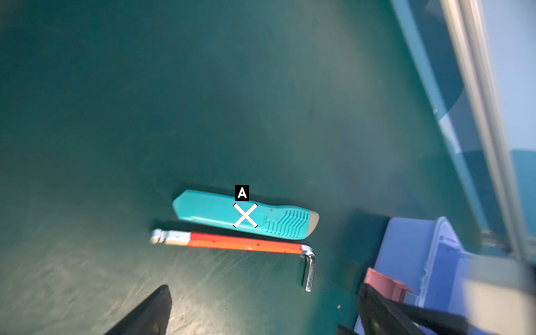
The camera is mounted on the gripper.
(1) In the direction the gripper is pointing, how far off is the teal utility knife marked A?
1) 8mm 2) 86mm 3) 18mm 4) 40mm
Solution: 2
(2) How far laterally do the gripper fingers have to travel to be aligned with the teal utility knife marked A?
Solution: left 16mm
